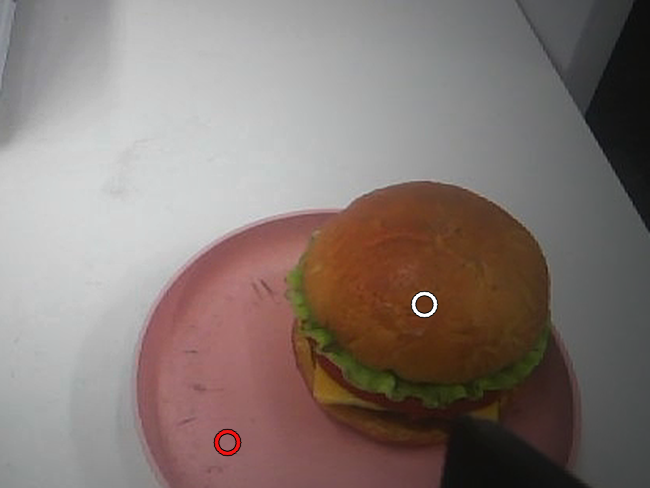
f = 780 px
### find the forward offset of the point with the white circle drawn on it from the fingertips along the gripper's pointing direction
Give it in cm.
About 19.0 centimeters.

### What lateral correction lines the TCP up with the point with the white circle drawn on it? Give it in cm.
9.0 centimeters right.

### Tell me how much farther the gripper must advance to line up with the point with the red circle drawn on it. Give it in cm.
About 22.1 centimeters.

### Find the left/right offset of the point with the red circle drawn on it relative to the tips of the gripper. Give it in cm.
1.3 centimeters right.

